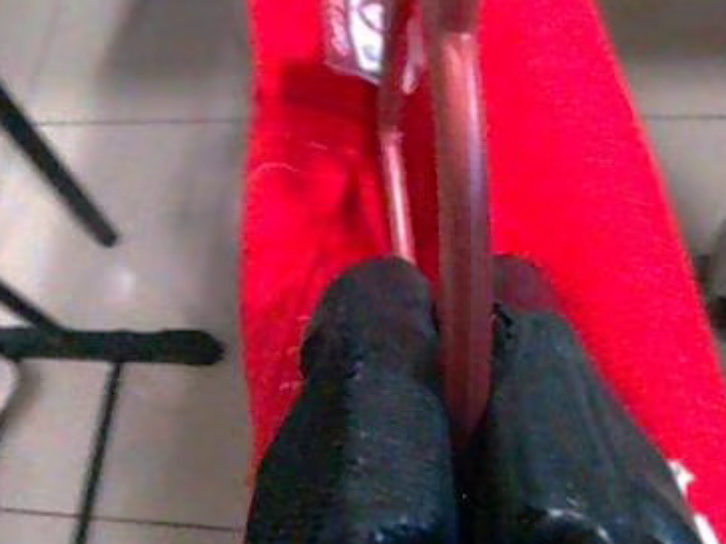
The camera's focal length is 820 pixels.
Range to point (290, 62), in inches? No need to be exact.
7 in
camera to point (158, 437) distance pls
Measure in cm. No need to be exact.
92 cm
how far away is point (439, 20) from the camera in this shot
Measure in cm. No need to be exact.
6 cm
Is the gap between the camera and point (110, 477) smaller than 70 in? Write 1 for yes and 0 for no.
1
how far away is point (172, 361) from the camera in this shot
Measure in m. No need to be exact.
0.95 m
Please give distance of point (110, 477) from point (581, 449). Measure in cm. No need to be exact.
93 cm
